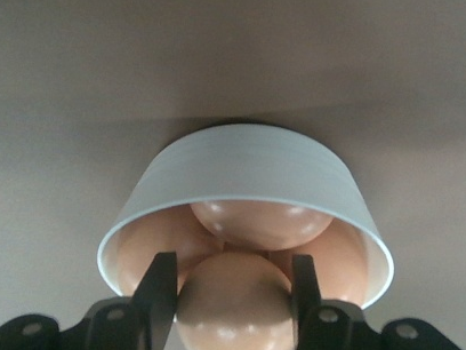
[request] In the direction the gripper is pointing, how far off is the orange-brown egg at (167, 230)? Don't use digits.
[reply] One centimetre.
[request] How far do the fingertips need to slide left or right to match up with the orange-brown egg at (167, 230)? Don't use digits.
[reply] Left: three centimetres.
